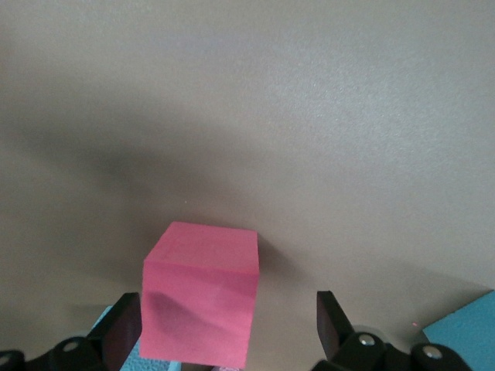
hand-frame displacement to the red-pink block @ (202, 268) = 0.01 m left, 0.02 m up, 0.01 m back
